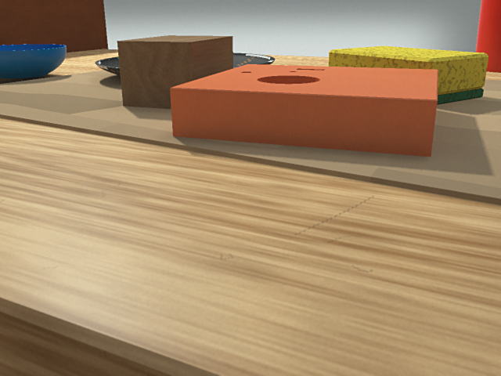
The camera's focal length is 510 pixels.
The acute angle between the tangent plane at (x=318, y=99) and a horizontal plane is 89 degrees.
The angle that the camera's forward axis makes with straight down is 70 degrees.
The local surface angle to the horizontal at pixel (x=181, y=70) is 90 degrees.
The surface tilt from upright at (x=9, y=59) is 14 degrees.
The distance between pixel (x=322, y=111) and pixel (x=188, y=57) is 0.115 m.
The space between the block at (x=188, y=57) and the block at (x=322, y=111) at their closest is 0.018 m.
